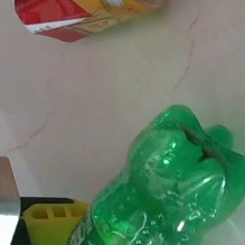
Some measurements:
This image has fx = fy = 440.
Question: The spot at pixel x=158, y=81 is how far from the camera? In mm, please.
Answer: The camera is 281 mm from the spot at pixel x=158, y=81.

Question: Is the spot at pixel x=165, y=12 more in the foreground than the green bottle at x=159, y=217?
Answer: no

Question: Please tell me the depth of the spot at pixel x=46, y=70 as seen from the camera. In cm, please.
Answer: About 36.5 cm.

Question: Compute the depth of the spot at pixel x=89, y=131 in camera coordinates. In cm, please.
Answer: Approximately 32.4 cm.

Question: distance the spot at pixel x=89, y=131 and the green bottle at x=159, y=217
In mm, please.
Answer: Roughly 134 mm in a straight line.

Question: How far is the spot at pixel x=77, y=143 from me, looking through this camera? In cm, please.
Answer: About 33.2 cm from the camera.

